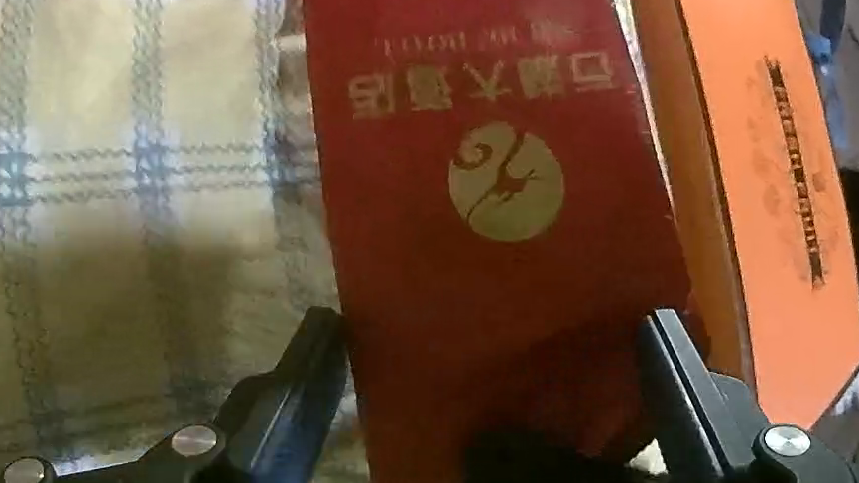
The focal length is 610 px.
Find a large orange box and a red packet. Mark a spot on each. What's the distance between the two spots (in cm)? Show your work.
Large orange box: at (742, 124), depth ≈ 26.9 cm
Red packet: at (499, 218), depth ≈ 12.1 cm
Offset across the image ≈ 11.9 cm
Depth offset = 26.9 - 12.1 = 14.8 cm
Straight-line distance = √(offset across the image² + depth offset²) = √(11.9² + 14.8²) = 19.0 cm
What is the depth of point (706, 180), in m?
0.236
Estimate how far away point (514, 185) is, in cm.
12.3
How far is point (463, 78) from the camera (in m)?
0.127
